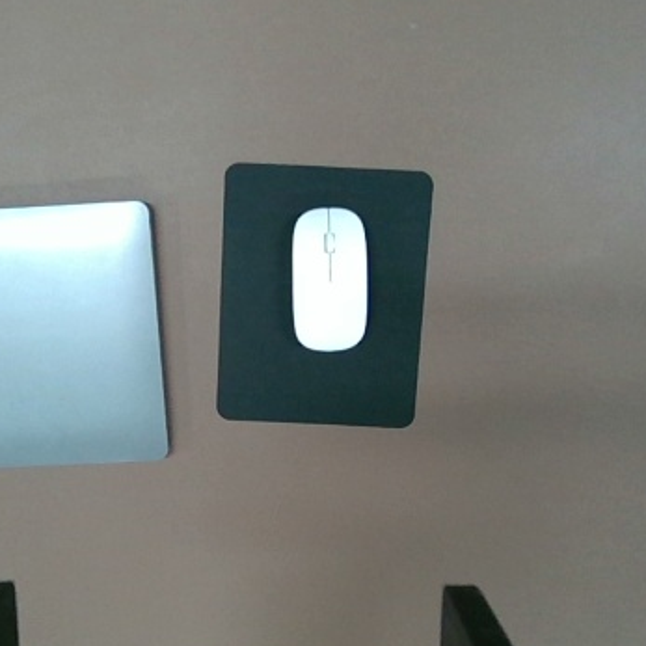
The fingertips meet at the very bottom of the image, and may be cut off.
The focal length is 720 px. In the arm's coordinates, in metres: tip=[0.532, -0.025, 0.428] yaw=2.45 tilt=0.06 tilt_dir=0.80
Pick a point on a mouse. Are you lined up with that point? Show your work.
Mouse: at (328, 233)
Where the gripper would land: (264, 349)
Gap right in the image ≈ 0.052 m
Gap up in the image ≈ 0.092 m
Image right, in the arm's axes = (cos(yaw), sin(yaw)) = (cos(2.45), sin(2.45)) = (-0.770, 0.638)
Image up, in the arm's axes = (-sin(yaw), cos(yaw)) = (-0.638, -0.770)
Move = gap right · image right + gap up · image up = 0.052 · (-0.770, 0.638) + 0.092 · (-0.638, -0.770) = (-0.099, -0.038) m
Target = tip + move = (0.532, -0.025) + (-0.099, -0.038) = (0.433, -0.063) m
Distance to move = √((-0.099)² + (-0.038)²) = 0.106 m
Lined up (within 0.02 m)? 0.106 ≥ 0.02, so no
